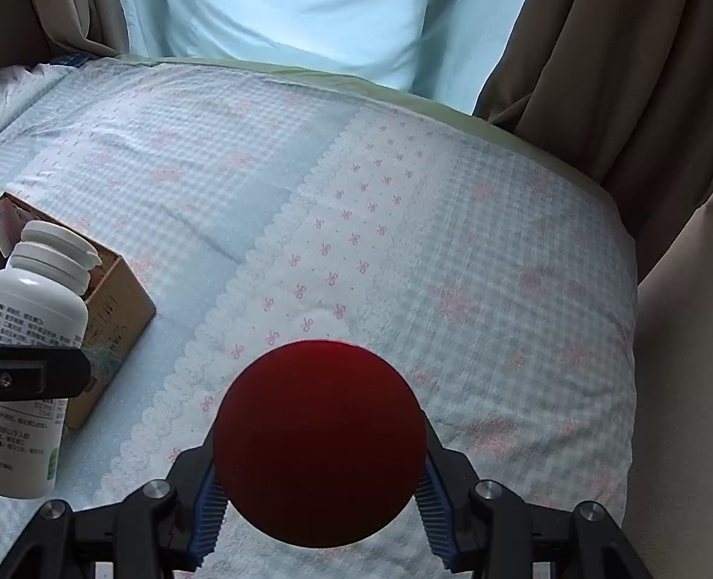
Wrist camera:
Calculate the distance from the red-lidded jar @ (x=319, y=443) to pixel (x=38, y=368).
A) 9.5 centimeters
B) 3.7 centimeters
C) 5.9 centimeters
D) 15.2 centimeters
A) 9.5 centimeters

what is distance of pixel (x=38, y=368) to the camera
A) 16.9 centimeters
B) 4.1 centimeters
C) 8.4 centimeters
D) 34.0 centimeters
C) 8.4 centimeters

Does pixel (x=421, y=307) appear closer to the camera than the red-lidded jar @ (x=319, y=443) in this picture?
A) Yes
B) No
B) No

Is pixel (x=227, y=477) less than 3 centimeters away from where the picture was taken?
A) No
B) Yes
A) No

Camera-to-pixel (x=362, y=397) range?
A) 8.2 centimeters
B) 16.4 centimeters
A) 8.2 centimeters

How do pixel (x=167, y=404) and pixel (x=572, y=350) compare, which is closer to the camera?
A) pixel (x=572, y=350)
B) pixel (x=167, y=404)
B) pixel (x=167, y=404)

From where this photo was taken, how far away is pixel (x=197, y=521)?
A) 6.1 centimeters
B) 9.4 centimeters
A) 6.1 centimeters

